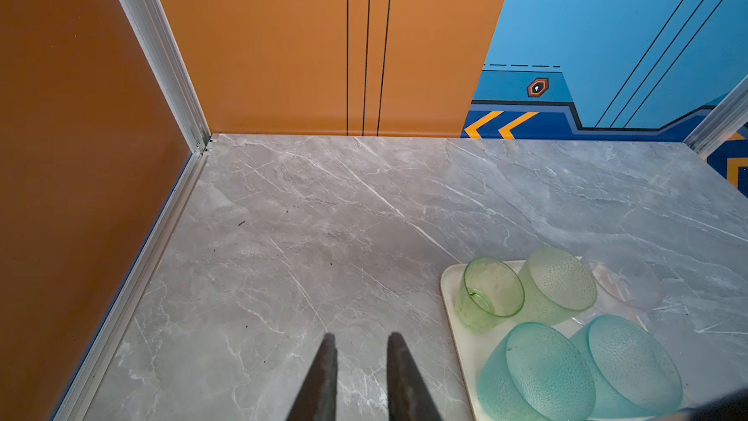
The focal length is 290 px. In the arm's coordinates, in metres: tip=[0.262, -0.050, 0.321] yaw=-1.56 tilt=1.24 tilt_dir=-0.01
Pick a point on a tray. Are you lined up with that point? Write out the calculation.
Tray: at (473, 345)
Spot straight below the gripper: below the picture
Error right in the picture ≈ 0.168 m
Error up in the picture ≈ 0.097 m
Picture right, in the arm's axes = (cos(yaw), sin(yaw)) = (cos(-1.56), sin(-1.56)) = (0.011, -1.000)
Picture up, in the arm's axes = (-sin(yaw), cos(yaw)) = (1.000, 0.011)
Move = error right * picture right + error up * picture up = 0.168 * (0.011, -1.000) + 0.097 * (1.000, 0.011) = (0.099, -0.167) m
Goal = tip + move = (0.262, -0.050) + (0.099, -0.167) = (0.361, -0.217) m
Length of the move = sqrt(0.099^2 + (-0.167)^2) = 0.194 m
Lined up (within 0.02 m)? 0.194 >= 0.02, so no
